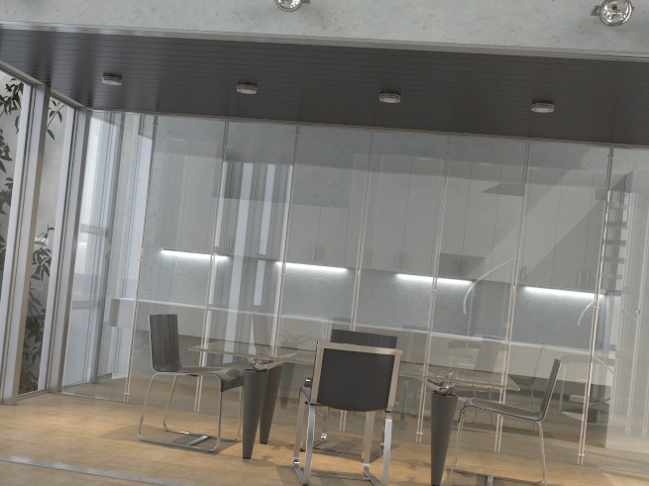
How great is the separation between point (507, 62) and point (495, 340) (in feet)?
9.86

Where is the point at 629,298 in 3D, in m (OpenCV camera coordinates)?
(2.53, 0.46, 7.49)

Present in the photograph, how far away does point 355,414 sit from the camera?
7.72 meters

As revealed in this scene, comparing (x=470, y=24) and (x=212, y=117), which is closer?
(x=470, y=24)

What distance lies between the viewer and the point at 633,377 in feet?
24.5

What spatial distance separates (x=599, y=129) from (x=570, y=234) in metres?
1.00

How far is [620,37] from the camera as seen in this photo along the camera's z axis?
4.92 metres

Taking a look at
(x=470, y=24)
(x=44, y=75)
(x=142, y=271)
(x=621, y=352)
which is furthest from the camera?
(x=142, y=271)

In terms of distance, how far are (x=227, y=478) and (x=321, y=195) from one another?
3116 mm

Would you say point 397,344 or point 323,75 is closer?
point 323,75

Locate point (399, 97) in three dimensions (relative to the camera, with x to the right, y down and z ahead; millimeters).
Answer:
(542, -1057, 6478)

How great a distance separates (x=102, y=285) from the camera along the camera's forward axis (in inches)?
317

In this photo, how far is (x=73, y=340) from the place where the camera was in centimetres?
807

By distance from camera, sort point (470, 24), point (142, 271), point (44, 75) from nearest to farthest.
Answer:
point (470, 24) → point (44, 75) → point (142, 271)

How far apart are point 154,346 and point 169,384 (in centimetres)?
165

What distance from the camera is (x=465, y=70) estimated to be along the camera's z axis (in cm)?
559

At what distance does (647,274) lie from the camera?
750 cm

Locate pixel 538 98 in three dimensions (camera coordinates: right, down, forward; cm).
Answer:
(145, -99, 616)

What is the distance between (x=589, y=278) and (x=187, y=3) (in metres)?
4.17

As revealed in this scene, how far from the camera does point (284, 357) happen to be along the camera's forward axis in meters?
6.10

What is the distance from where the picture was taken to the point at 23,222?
7.20m

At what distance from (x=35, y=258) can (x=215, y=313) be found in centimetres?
167

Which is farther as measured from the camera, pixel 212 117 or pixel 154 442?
pixel 212 117
